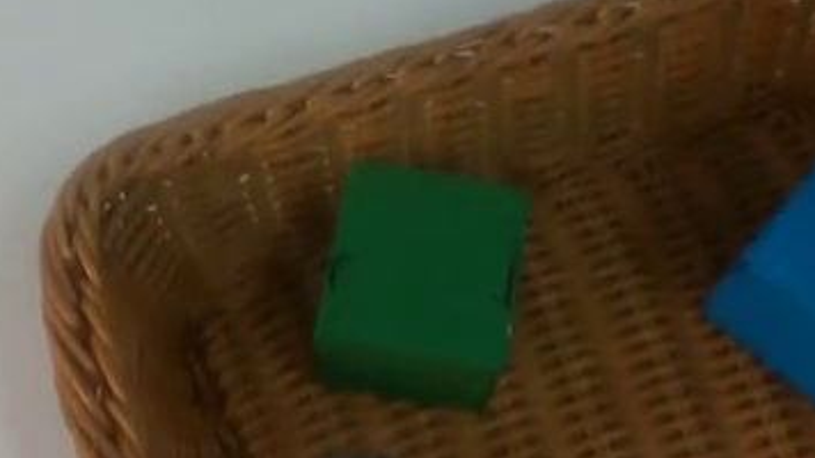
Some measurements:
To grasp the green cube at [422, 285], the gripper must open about 4.8 cm.
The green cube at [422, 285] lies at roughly 35.5 cm from the camera.
